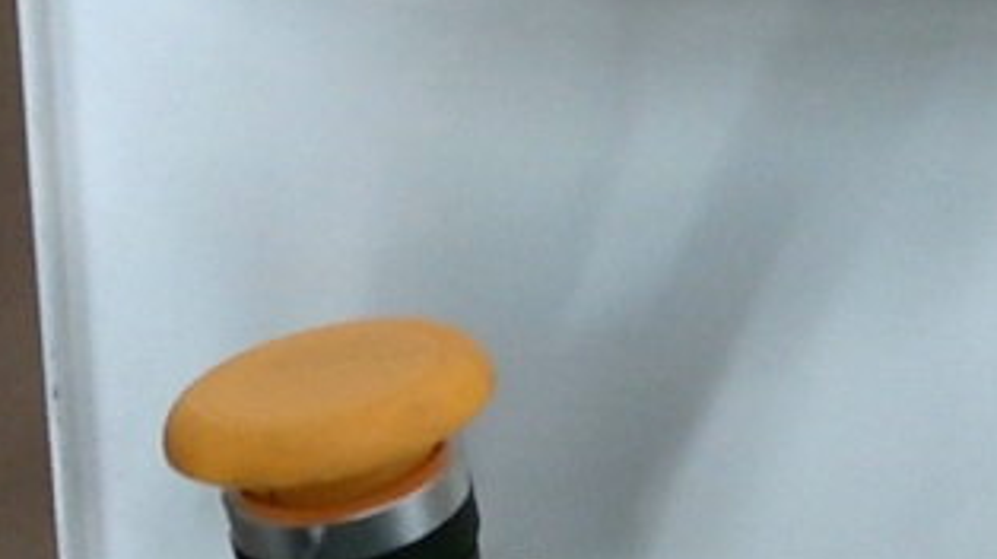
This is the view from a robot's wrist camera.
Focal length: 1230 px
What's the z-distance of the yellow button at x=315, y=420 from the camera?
14.1 centimeters
